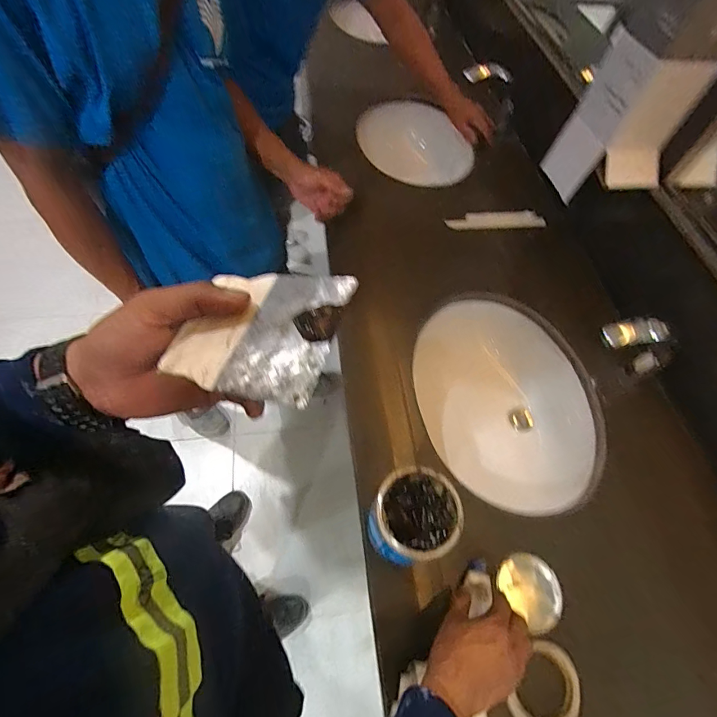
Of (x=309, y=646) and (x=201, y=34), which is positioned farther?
(x=309, y=646)

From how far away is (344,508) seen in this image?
1.36 metres

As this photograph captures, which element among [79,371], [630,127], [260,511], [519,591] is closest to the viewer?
[79,371]

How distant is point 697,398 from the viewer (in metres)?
0.81

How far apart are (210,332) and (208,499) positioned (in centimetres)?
125.2

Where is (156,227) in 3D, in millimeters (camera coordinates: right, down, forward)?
(-382, -247, 747)

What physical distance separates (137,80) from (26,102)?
0.21m

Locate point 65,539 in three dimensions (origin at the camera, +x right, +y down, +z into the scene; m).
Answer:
(-0.264, 0.163, 0.357)

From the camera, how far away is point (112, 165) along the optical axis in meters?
0.60

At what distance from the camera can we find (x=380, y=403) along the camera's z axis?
28.98 inches

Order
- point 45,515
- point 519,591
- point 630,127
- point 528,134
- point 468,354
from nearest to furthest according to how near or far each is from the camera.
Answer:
point 45,515 < point 519,591 < point 630,127 < point 468,354 < point 528,134

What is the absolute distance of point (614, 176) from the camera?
715 mm

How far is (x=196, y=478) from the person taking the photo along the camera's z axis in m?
1.37

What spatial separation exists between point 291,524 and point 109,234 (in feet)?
3.37

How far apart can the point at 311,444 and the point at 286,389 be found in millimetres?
1309

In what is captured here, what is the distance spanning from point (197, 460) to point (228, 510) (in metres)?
0.23

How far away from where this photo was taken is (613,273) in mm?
905

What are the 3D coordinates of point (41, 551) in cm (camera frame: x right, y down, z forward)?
(-27.7, 16.9, 34.7)

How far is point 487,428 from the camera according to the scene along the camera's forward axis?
0.91 metres

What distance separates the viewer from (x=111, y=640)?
14.09 inches

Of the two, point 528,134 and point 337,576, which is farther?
point 337,576

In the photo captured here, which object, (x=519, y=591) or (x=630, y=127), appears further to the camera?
(x=630, y=127)

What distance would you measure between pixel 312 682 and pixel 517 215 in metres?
1.40
